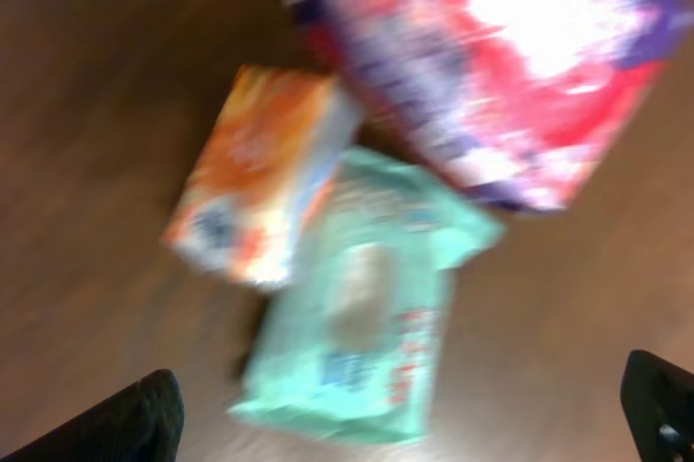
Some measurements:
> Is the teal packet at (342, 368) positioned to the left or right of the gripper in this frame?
left
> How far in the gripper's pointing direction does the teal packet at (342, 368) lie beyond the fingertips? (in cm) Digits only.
6.5
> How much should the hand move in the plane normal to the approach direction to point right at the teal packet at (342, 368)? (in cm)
left by 1.9 / down by 4.8
